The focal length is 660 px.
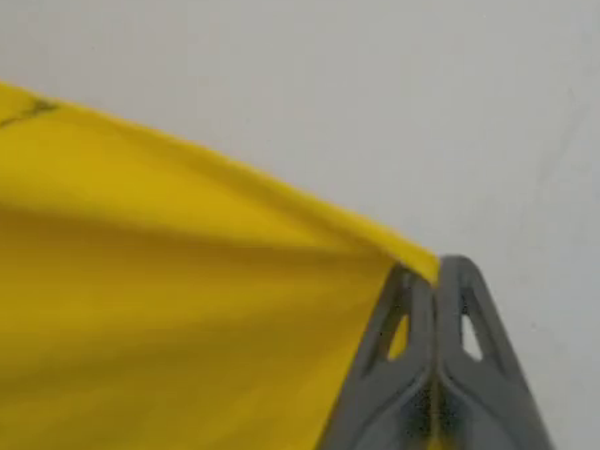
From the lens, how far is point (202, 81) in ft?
1.095

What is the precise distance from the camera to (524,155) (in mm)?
313

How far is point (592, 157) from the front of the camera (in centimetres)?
30.7

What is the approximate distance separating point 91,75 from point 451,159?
0.180 m

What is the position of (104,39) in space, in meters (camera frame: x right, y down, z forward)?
(-0.092, -0.090, 0.338)

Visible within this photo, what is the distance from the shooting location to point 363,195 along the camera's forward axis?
1.102ft

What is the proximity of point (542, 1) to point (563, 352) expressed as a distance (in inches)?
7.10

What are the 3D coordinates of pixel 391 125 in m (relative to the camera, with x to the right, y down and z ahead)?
(0.045, -0.049, 0.322)

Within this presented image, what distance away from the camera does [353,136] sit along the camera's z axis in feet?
1.070

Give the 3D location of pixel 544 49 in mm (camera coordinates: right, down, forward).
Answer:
(117, -85, 301)

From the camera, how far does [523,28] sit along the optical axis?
0.989ft

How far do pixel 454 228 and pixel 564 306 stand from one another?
7.2cm

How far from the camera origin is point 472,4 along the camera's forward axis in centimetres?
30.4

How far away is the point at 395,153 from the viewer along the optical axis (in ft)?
1.063

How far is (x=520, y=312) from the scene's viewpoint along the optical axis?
33.1cm

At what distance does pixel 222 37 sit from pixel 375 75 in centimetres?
7.5
